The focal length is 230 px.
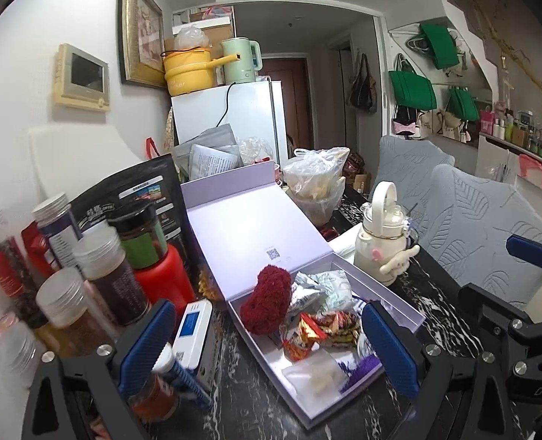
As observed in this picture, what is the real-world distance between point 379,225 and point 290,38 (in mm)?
3130

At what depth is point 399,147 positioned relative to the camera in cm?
89.4

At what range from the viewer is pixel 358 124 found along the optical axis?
2349mm

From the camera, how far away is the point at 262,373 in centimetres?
28.1

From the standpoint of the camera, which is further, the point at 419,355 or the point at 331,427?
the point at 331,427

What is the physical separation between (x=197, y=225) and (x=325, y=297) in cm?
27.4

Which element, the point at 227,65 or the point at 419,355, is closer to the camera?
the point at 419,355

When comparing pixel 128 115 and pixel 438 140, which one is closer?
pixel 128 115

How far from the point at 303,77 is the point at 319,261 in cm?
394.1

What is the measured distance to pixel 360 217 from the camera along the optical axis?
0.666 m

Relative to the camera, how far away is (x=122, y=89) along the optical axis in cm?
55.9

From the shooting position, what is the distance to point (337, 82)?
2743mm

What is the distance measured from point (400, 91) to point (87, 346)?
6.979 feet

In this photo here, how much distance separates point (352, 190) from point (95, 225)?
83.4 cm

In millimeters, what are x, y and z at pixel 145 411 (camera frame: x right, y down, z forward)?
(-156, 235, 178)

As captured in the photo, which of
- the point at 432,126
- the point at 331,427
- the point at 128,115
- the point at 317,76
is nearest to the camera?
the point at 331,427

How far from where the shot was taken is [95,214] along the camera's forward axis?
30.0cm

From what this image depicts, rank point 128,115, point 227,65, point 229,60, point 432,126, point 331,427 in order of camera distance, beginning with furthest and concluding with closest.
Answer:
point 432,126, point 227,65, point 229,60, point 128,115, point 331,427

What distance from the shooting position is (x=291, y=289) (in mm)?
328

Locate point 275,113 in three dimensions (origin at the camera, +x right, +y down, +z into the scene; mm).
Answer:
(22, -505, 1004)

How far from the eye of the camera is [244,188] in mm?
516

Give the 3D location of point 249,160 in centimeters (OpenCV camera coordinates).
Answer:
(-7.2, -20.6, 77.4)

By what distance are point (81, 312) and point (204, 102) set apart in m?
0.991
